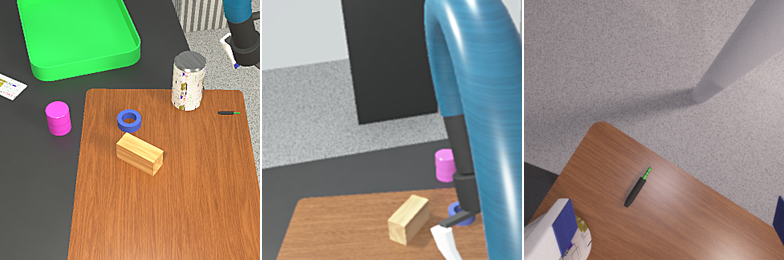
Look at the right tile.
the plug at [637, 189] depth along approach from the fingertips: 9.5 cm
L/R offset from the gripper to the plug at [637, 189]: left by 3.9 cm
